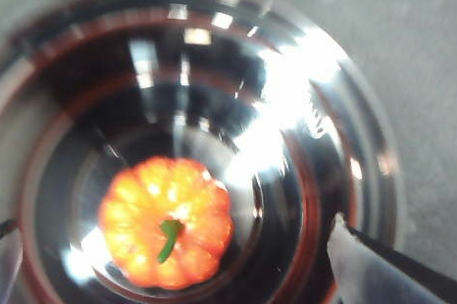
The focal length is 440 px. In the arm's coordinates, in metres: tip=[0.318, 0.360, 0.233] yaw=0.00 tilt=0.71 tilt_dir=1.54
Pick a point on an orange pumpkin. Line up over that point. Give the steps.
Orange pumpkin: pixel (166, 222)
Where the gripper would land: (168, 260)
Error right in the picture ≈ -0.001 m
Error up in the picture ≈ 0.020 m
Picture right, in the arm's axes = (cos(yaw), sin(yaw)) = (cos(0.00), sin(0.00)) = (1.000, 0.000)
Picture up, in the arm's axes = (-sin(yaw), cos(yaw)) = (0.000, 1.000)
Move = error right · picture right + error up · picture up = -0.001 · (1.000, 0.000) + 0.020 · (0.000, 1.000) = (-0.001, 0.020) m
Goal = tip + move = (0.318, 0.360) + (-0.001, 0.020) = (0.317, 0.380) m
Distance to move = √((-0.001)² + 0.020²) = 0.02002 m
Already lined up (within 0.02 m)? 0.02002 ≥ 0.02, so no
